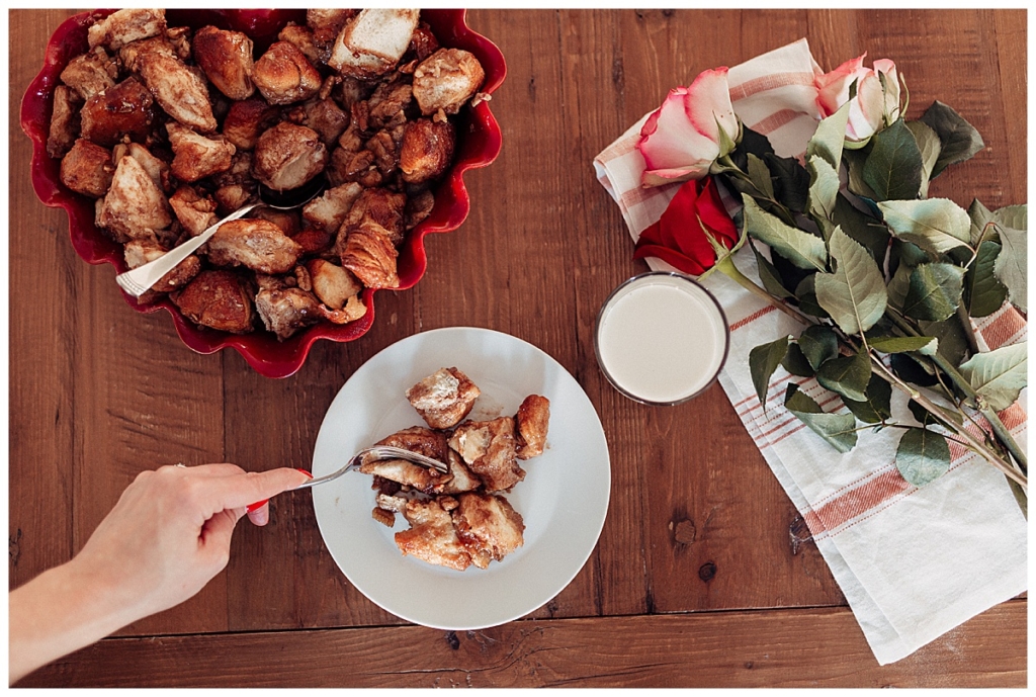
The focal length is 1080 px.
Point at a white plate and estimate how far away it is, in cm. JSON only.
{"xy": [538, 497], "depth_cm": 77.5}
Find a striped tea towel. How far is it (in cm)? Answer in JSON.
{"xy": [863, 485], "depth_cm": 79.5}
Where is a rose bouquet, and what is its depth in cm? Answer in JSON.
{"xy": [855, 258], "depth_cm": 72.3}
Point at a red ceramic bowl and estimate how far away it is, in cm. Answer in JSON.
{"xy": [262, 34], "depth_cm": 72.0}
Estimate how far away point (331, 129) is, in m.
0.72
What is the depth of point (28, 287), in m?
0.80
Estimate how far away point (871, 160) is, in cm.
75.1
